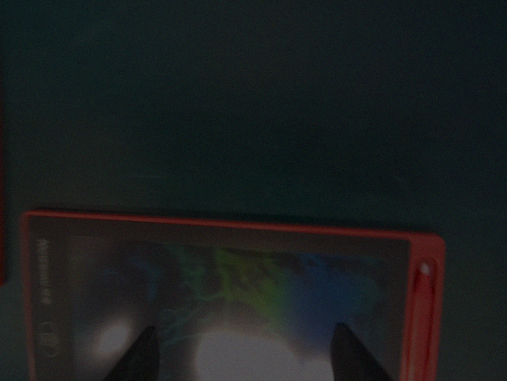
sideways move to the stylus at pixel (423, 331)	right: 0.09 metres
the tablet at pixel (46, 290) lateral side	left
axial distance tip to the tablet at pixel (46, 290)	0.06 metres
